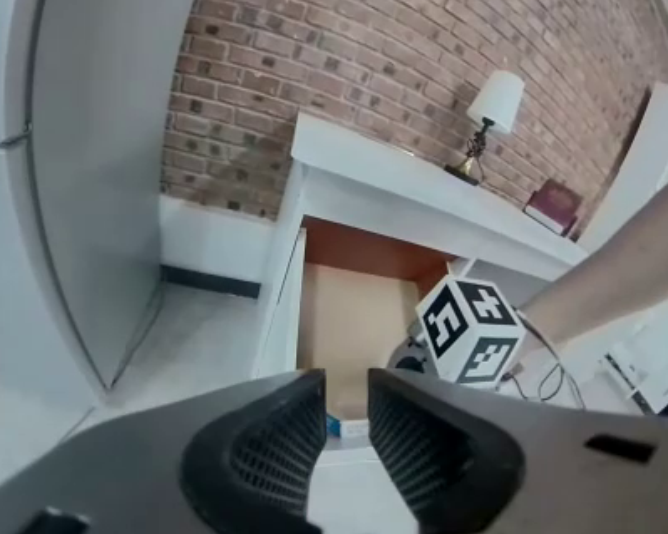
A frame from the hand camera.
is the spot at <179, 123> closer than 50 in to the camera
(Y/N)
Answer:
Y
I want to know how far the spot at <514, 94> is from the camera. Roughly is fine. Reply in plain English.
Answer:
I'd estimate 22 in.
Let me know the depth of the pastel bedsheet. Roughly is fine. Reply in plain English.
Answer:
I don't see any pastel bedsheet in this image.
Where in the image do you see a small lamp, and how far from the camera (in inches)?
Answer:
<493, 116>, 23 in
